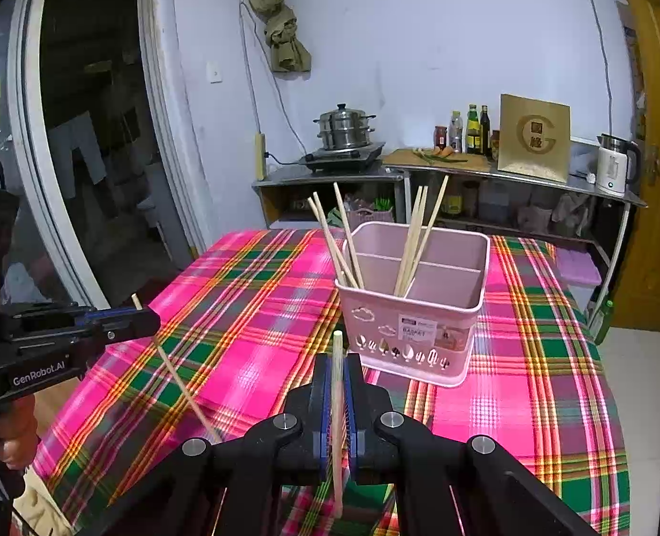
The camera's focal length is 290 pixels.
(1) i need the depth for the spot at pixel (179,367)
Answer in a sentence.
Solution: The distance between the lens and the spot at pixel (179,367) is 363 millimeters.
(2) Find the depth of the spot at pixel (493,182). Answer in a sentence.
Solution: From the viewpoint of this photo, the spot at pixel (493,182) is 1242 millimeters away.
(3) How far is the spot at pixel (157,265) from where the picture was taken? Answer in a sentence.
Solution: The camera is separated from the spot at pixel (157,265) by 2323 millimeters.
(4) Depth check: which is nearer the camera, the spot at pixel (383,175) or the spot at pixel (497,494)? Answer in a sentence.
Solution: Of the spot at pixel (497,494) and the spot at pixel (383,175), the one nearer the lens is the spot at pixel (497,494).
